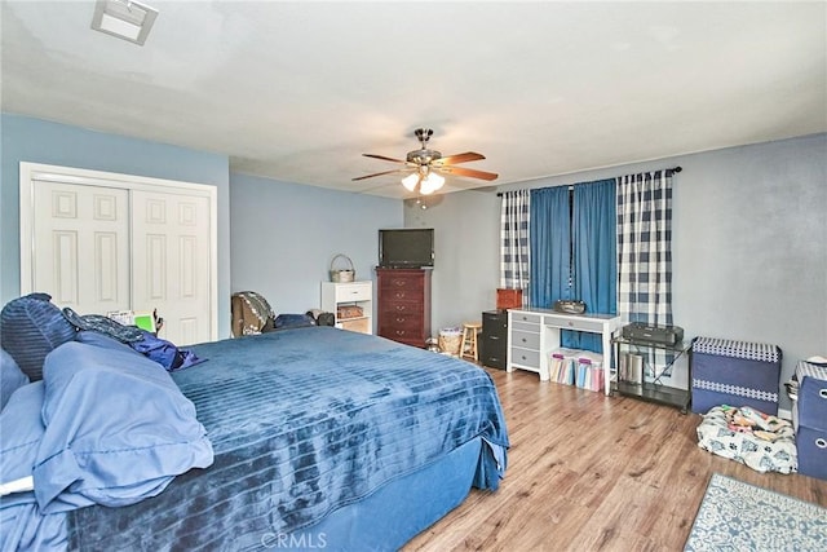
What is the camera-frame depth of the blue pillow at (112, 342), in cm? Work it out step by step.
Edges: (75, 339), (141, 354)
Physical size across the view ≈ 28.5 cm
Size in pixels = √((141 - 75)² + (354 - 339)²) = 68 px
Focal length ≈ 380 px
Depth = focal length · physical size / size in pixels = 380 · 28.5 / 68 = 159.3 cm
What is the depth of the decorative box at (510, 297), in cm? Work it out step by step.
Edges: (495, 299), (522, 299)
Physical size across the view ≈ 36.0 cm
Size in pixels = 522 - 495 = 27 px
Depth = focal length · physical size / size in pixels = 380 · 36.0 / 27 = 506.7 cm
